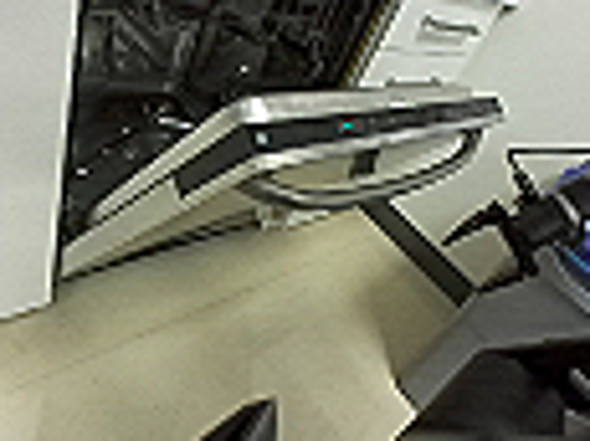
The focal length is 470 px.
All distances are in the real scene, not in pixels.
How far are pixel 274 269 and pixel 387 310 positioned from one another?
0.389m

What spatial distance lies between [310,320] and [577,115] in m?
0.916

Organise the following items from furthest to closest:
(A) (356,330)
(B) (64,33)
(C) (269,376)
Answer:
(A) (356,330) → (C) (269,376) → (B) (64,33)

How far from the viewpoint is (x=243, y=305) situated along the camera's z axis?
127.2 centimetres

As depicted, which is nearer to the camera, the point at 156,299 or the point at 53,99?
the point at 53,99

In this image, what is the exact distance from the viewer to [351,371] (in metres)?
1.251

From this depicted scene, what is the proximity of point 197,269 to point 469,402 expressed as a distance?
0.989 metres

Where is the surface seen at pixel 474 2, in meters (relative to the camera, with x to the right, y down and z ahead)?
(0.432, -0.525, 1.084)

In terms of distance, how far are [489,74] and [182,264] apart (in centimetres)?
101.9

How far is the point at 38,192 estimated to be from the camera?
75.6cm

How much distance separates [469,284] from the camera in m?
1.536

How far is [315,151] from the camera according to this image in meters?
0.495

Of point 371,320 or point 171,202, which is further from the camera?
point 371,320

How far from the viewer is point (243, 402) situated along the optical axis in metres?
1.057

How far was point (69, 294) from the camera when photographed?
3.649 feet

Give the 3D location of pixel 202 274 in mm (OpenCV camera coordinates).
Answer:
(-248, 147, 1293)

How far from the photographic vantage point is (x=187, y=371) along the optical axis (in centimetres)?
108.2

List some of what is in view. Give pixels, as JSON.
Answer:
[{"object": "bar handle", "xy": [356, 192]}]
